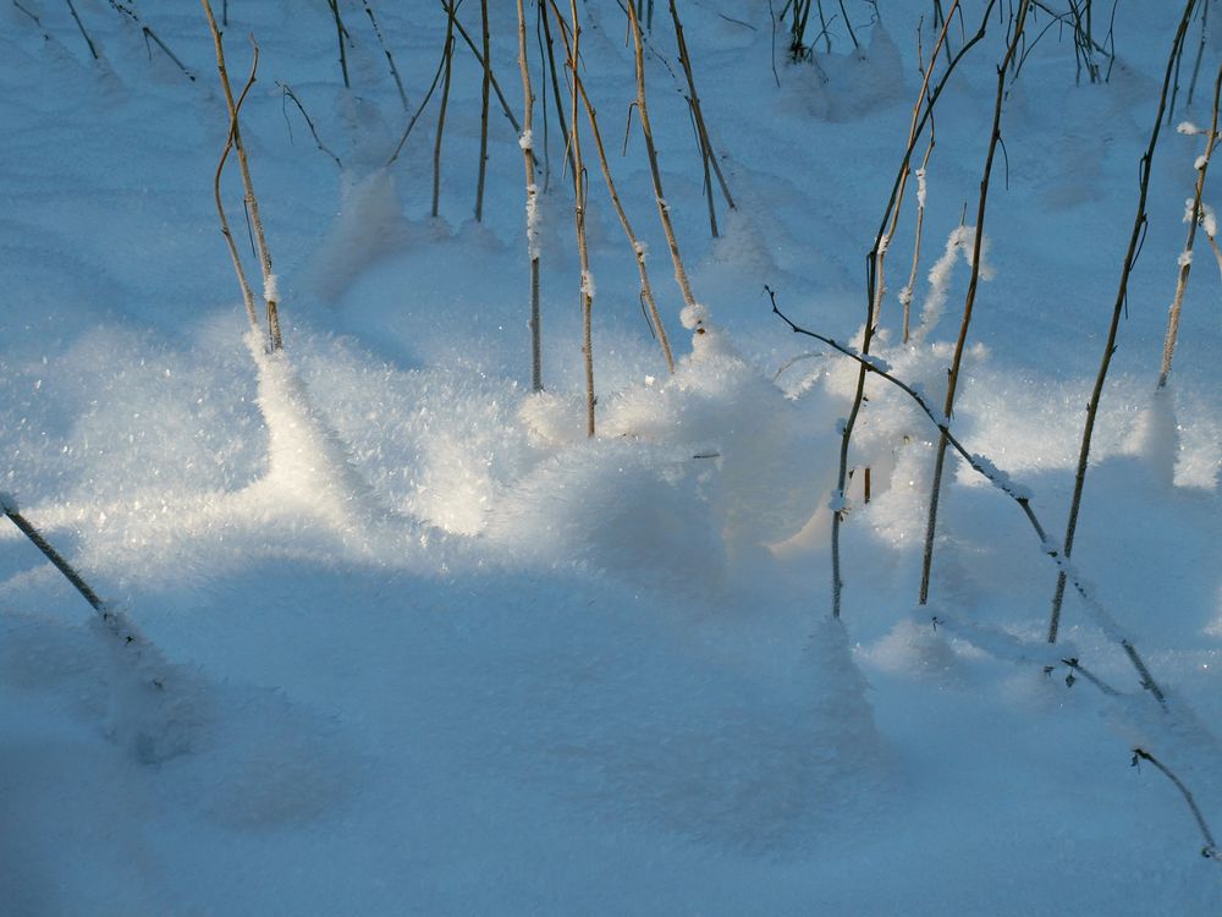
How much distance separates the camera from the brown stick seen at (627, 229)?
1.45 m
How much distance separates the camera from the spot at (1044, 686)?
1.30 m
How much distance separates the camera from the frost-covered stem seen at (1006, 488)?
1.16 m
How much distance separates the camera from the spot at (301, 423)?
1.42 m
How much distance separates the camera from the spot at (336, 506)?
1.41 m
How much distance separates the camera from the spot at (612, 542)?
1.35 m
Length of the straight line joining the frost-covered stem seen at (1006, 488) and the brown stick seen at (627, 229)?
0.42 m
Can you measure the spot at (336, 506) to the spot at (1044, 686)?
0.55 m
